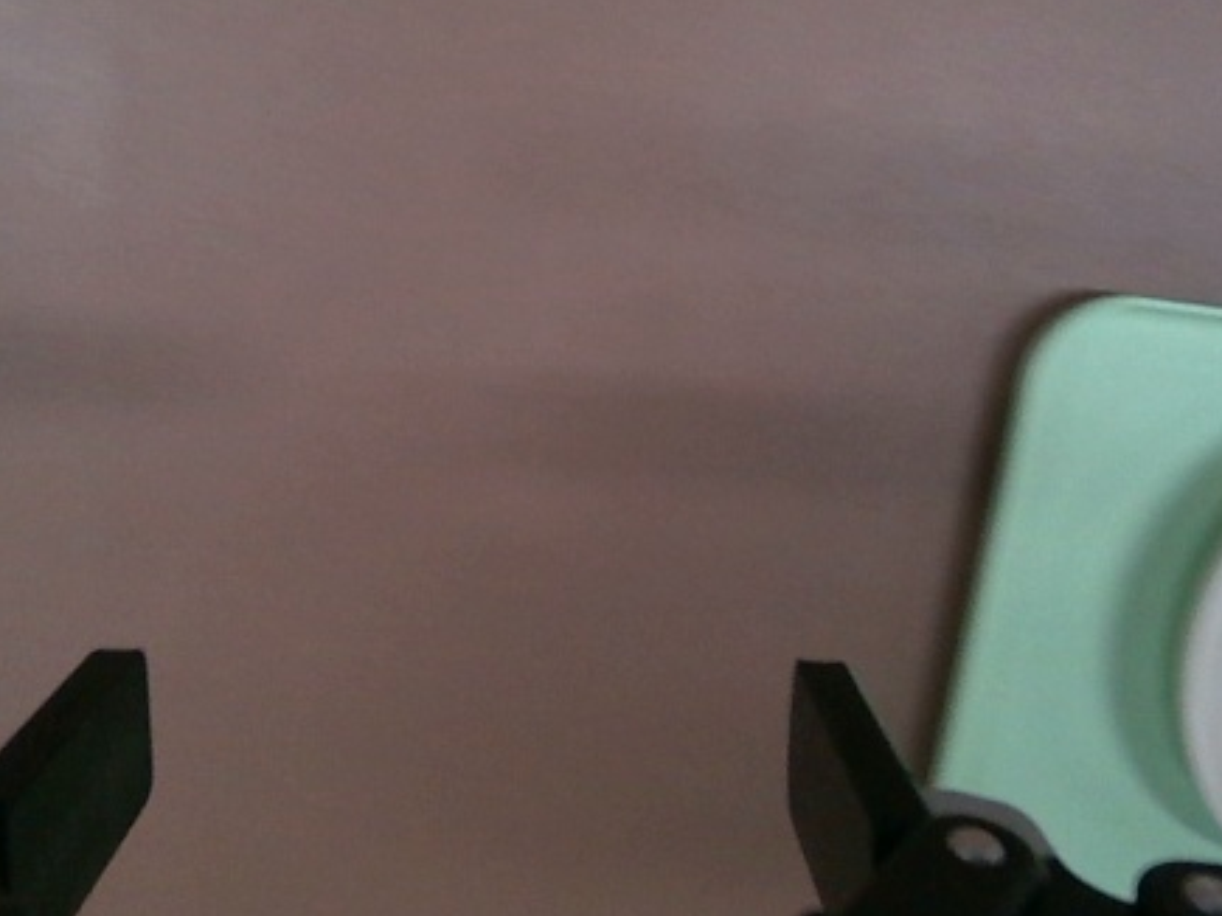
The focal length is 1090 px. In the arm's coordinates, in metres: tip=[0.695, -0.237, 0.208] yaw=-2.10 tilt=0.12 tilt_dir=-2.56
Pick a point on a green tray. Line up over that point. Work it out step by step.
Green tray: at (1158, 411)
Spot straight below the gripper: (444, 408)
Offset right in the image ≈ 0.259 m
Offset up in the image ≈ -0.012 m
Image right, in the arm's axes = (cos(yaw), sin(yaw)) = (cos(-2.10), sin(-2.10)) = (-0.505, -0.863)
Image up, in the arm's axes = (-sin(yaw), cos(yaw)) = (0.863, -0.505)
Move = offset right × image right + offset up × image up = 0.259 × (-0.505, -0.863) + (-0.012) × (0.863, -0.505) = (-0.141, -0.217) m
Goal = tip + move = (0.695, -0.237) + (-0.141, -0.217) = (0.554, -0.454) m
Distance to move = √((-0.141)² + (-0.217)²) = 0.259 m
Lined up before the move (within 0.02 m)? 0.259 ≥ 0.02, so no
